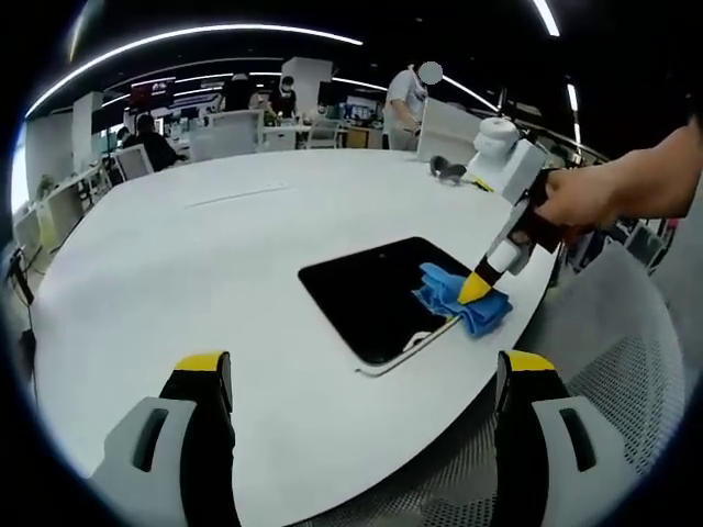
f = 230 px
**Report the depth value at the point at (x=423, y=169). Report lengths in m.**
1.021m.

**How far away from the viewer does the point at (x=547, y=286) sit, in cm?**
35.8cm.

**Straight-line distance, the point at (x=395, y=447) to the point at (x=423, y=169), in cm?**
108.8cm.

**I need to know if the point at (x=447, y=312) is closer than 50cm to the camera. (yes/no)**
Yes.

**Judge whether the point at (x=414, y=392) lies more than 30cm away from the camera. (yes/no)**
No.

